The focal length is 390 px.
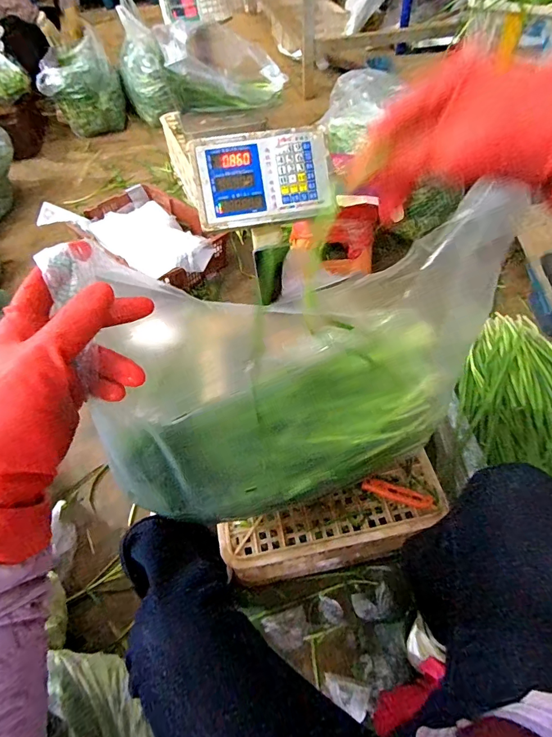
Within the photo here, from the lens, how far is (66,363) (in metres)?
0.219

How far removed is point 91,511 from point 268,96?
1358 millimetres

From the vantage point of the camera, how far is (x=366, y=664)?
669mm

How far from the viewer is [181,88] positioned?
1286 mm

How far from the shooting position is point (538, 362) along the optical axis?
0.716m

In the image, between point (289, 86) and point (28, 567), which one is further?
point (289, 86)

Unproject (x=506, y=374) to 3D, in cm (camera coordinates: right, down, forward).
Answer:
(42.3, 1.2, 72.0)

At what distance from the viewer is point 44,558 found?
0.747 ft

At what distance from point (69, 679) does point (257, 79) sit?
156.6 cm

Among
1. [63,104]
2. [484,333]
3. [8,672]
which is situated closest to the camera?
[8,672]

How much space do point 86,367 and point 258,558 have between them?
1.600 ft

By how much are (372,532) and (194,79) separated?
4.493 ft

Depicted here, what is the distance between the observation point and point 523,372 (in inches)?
28.01

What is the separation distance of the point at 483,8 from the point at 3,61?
180.4cm

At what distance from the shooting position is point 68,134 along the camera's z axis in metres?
1.933

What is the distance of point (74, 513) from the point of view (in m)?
0.837

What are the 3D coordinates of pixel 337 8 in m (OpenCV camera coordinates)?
(0.330, -1.927, 2.108)

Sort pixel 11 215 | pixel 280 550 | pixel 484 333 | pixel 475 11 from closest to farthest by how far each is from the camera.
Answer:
1. pixel 280 550
2. pixel 484 333
3. pixel 475 11
4. pixel 11 215

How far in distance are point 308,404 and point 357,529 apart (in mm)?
235

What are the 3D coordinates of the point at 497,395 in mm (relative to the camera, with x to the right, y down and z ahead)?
(400, 48, 710)

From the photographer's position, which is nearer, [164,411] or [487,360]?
[487,360]

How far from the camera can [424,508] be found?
0.654 m

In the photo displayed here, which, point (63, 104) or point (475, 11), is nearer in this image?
point (475, 11)
